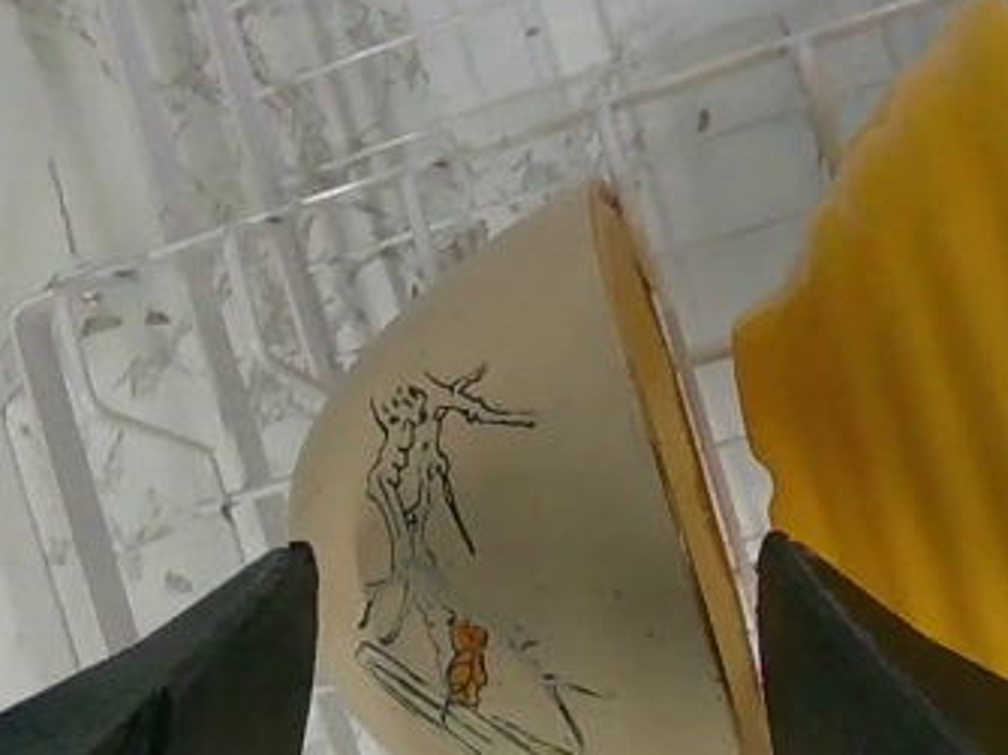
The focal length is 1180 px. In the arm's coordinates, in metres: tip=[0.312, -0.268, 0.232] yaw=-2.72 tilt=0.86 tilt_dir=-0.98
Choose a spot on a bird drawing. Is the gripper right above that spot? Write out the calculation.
Bird drawing: at (467, 666)
Spot straight below the gripper: (533, 572)
Error right in the picture ≈ -0.011 m
Error up in the picture ≈ -0.014 m
Picture right, in the arm's axes = (cos(yaw), sin(yaw)) = (cos(-2.72), sin(-2.72)) = (-0.912, -0.409)
Picture up, in the arm's axes = (-sin(yaw), cos(yaw)) = (0.409, -0.912)
Move = error right × picture right + error up × picture up = -0.011 × (-0.912, -0.409) + (-0.014) × (0.409, -0.912) = (0.004, 0.017) m
Target = tip + move = (0.312, -0.268) + (0.004, 0.017) = (0.316, -0.251) m
Distance to move = √(0.004² + 0.017²) = 0.017 m
Lined up (within 0.02 m)? 0.017 < 0.02, so yes
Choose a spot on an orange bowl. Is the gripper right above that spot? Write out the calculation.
Orange bowl: at (982, 392)
Spot straight below the gripper: (533, 572)
Error right in the picture ≈ 0.054 m
Error up in the picture ≈ 0.023 m
Picture right, in the arm's axes = (cos(yaw), sin(yaw)) = (cos(-2.72), sin(-2.72)) = (-0.912, -0.409)
Picture up, in the arm's axes = (-sin(yaw), cos(yaw)) = (0.409, -0.912)
Move = error right × picture right + error up × picture up = 0.054 × (-0.912, -0.409) + 0.023 × (0.409, -0.912) = (-0.040, -0.043) m
Target = tip + move = (0.312, -0.268) + (-0.040, -0.043) = (0.272, -0.311) m
Distance to move = √((-0.040)² + (-0.043)²) = 0.059 m
Lined up (within 0.02 m)? 0.059 ≥ 0.02, so no
